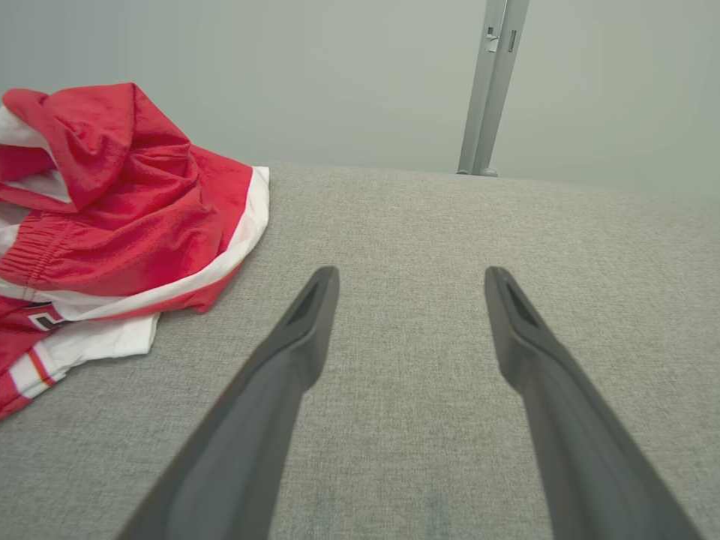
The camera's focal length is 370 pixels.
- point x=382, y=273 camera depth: 0.271 m
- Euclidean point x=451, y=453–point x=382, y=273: 0.132 m
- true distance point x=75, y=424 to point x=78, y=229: 0.105 m
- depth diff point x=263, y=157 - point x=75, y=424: 0.565 m
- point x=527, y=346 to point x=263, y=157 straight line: 0.761 m
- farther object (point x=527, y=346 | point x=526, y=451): Point x=526, y=451
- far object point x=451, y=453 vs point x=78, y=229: Point x=78, y=229
